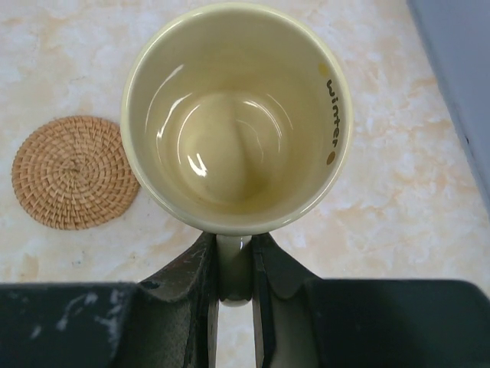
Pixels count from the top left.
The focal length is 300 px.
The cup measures 77 mm across.
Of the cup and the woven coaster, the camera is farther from the woven coaster.
